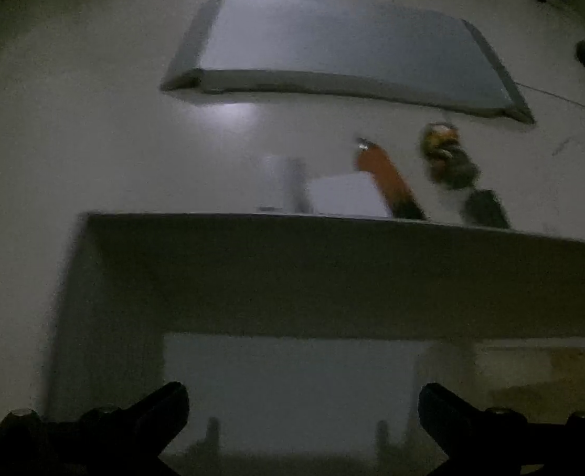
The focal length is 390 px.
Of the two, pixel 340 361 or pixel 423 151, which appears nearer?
pixel 340 361

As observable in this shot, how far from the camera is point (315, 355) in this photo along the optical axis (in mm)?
229

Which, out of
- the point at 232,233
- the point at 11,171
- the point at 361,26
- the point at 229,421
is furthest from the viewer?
the point at 361,26

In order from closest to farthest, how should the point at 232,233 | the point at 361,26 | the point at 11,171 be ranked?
the point at 232,233
the point at 11,171
the point at 361,26

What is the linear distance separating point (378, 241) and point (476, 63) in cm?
40.1

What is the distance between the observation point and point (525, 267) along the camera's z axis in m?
0.160

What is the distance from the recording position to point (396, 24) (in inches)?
17.78

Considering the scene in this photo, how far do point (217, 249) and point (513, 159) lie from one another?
330 mm

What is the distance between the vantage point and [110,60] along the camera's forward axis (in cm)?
40.6

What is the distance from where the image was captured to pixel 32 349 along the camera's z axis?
22.6cm

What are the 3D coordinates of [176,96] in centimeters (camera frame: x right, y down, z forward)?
(-11.3, -14.0, 35.8)

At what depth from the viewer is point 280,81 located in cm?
36.4

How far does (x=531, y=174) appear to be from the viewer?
343 millimetres

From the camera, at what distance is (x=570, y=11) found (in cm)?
80.2

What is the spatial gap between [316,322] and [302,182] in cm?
11.7

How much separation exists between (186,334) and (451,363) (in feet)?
0.553

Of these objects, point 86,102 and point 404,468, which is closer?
point 404,468

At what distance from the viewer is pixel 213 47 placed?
14.90 inches

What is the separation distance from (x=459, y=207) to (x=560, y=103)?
32.6cm

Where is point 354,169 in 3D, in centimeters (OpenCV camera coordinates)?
(5.0, -5.6, 31.6)

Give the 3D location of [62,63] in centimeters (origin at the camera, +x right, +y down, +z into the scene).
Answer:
(-29.7, -23.5, 41.3)

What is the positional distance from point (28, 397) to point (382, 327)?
0.244 meters

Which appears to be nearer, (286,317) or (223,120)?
(286,317)
